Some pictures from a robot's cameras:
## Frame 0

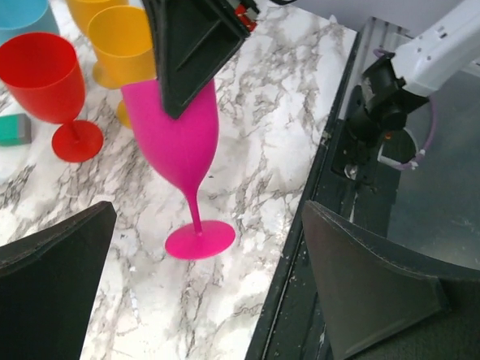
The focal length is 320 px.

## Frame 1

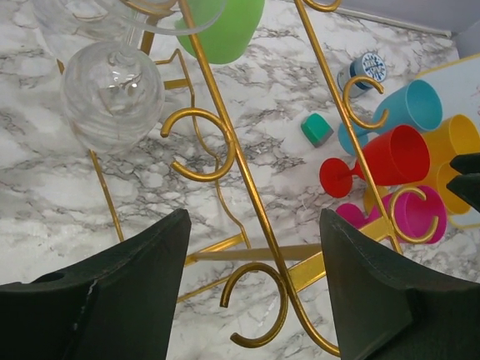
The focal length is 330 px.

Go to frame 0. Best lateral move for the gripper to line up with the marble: left.
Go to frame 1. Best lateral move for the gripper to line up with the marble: left.
